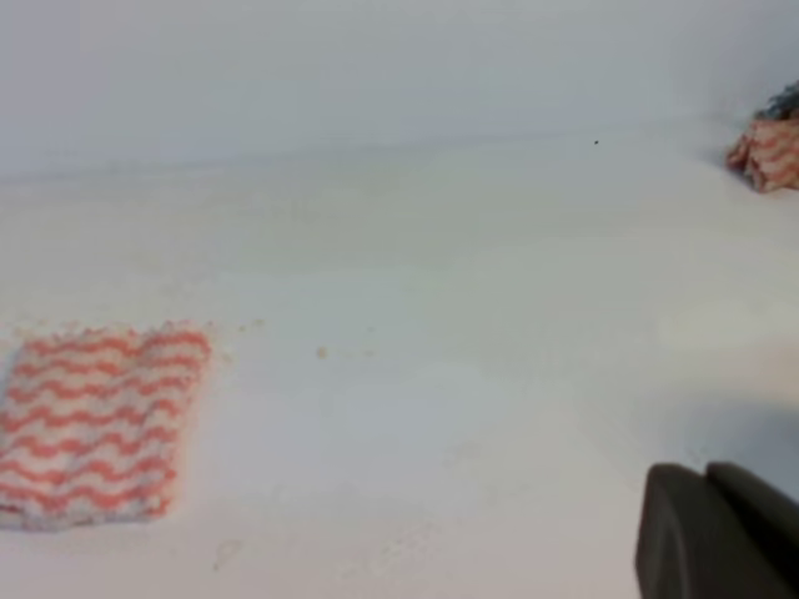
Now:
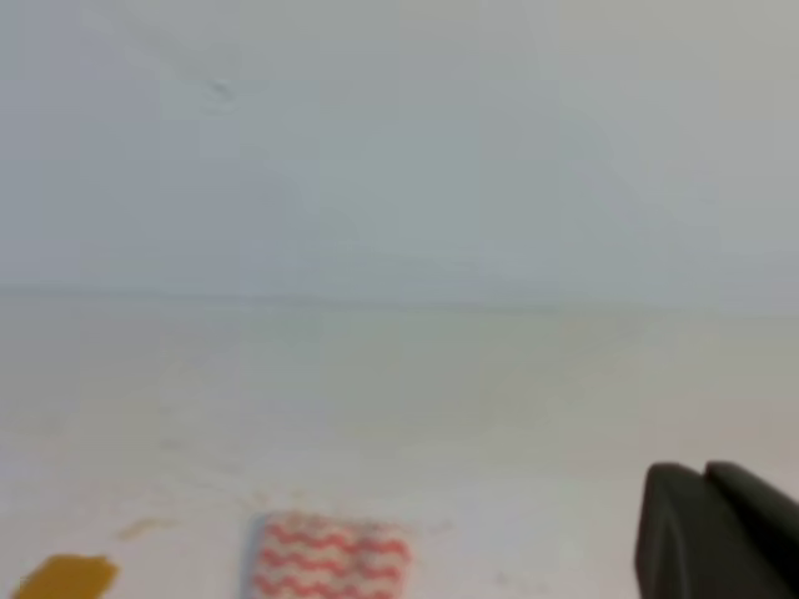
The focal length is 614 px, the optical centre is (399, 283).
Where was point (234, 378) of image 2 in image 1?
[128, 232]
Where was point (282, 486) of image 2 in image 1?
[177, 303]
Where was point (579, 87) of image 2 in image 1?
out of view
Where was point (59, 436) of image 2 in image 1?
out of view
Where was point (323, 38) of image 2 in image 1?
out of view
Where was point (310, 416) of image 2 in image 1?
[213, 252]
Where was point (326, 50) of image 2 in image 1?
out of view
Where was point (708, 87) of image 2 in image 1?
out of view
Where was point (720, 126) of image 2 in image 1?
out of view
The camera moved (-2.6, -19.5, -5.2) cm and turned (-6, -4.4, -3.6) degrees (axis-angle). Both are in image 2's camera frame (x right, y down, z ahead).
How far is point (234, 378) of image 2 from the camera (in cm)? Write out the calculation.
In image 1: (128, 232)
Lens distortion: small
Corrected for the turn = (128, 232) rotated by (6, 4.4, 3.6) degrees = (185, 154)
Shift in y = 154 − 378 = -224 px
Pixels from centre = 154 − 283 = -129 px
Depth = (focal length × move down − pixels from centre × move ahead) ÷ shift = (614 × (-19.5) − (-129) × (-5.2)) ÷ (-224) = (-11973 − 670.8) ÷ (-224) = -12643.8 ÷ (-224) = 56.4 cm
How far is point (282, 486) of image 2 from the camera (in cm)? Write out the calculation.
In image 1: (177, 303)
Lens distortion: small
Corrected for the turn = (177, 303) rotated by (6, 4.4, 3.6) degrees = (230, 227)
Shift in y = 227 − 486 = -259 px
Pixels from centre = 227 − 283 = -56 px
Depth = (focal length × move down − pixels from centre × move ahead) ÷ shift = (614 × (-19.5) − (-56) × (-5.2)) ÷ (-259) = (-11973 − 291.2) ÷ (-259) = -12264.2 ÷ (-259) = 47.4 cm
